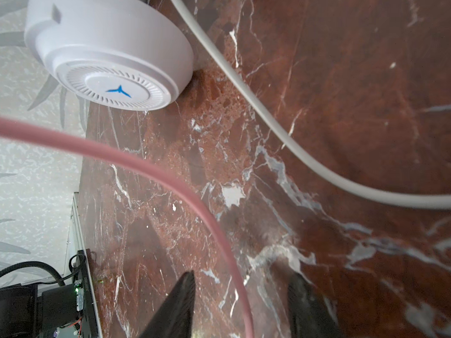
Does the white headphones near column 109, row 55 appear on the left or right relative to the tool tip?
The answer is left.
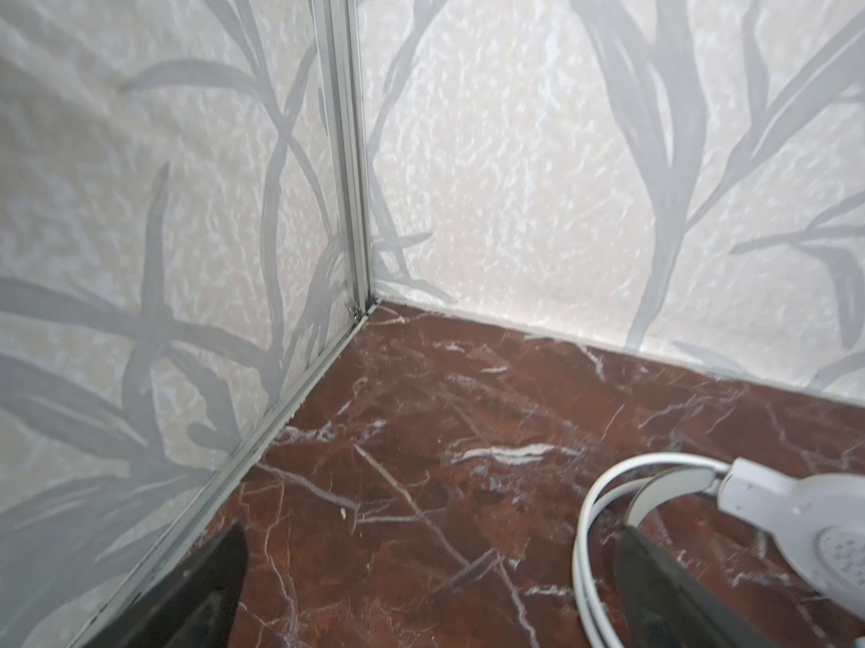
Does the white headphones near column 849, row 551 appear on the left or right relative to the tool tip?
The answer is right.
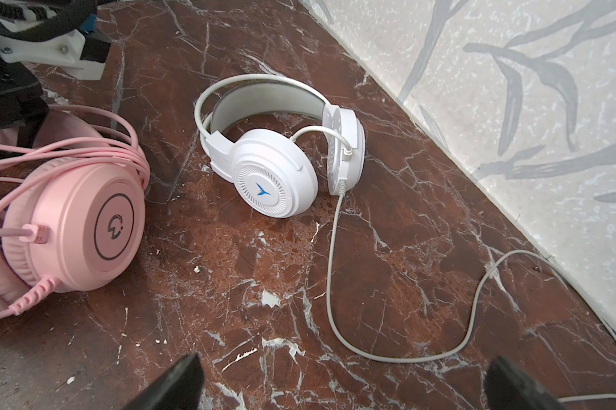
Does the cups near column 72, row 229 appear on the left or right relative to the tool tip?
The answer is left.
